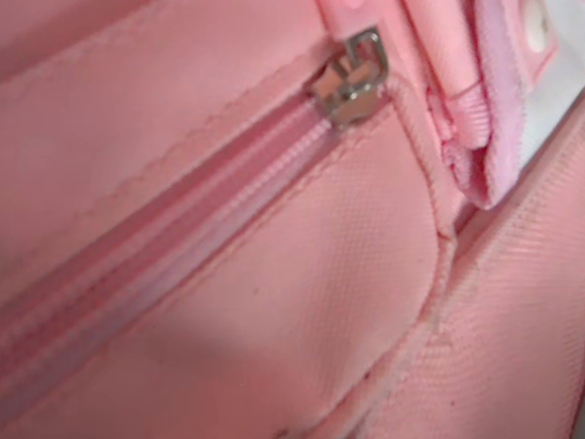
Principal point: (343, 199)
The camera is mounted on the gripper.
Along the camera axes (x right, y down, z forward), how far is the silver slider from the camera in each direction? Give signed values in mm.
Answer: (3, -17, 90)
